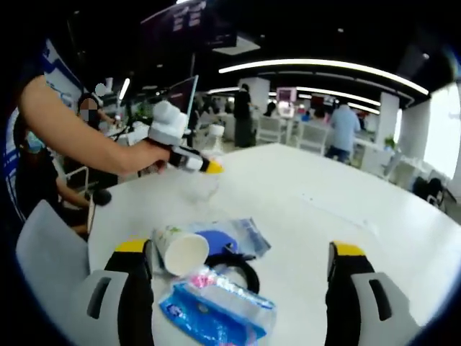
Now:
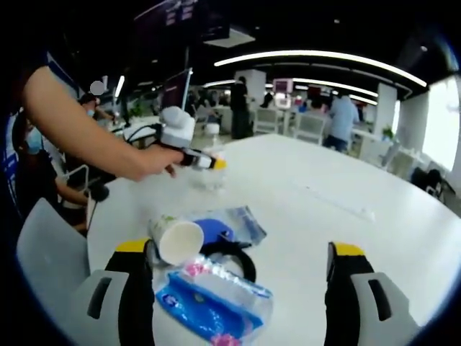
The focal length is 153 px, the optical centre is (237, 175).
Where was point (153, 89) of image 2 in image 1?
[158, 93]
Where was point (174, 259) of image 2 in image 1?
[179, 270]
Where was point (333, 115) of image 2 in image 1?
[335, 125]
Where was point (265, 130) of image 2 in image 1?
[268, 138]
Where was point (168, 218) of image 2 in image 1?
[173, 229]
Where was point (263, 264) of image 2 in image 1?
[267, 277]
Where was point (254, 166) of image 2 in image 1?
[258, 176]
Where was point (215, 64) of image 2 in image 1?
[219, 71]
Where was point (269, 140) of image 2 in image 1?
[272, 150]
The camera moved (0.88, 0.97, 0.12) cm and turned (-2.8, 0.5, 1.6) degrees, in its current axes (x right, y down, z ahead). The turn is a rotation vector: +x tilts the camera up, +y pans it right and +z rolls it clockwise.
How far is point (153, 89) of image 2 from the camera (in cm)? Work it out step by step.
Match in image 1: (158, 93)
Lens distortion: too large to triangulate
Estimated depth ≈ 432.6 cm
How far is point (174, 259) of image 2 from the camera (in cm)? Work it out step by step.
Match in image 1: (179, 270)
Lens distortion: too large to triangulate
Estimated depth ≈ 18.4 cm
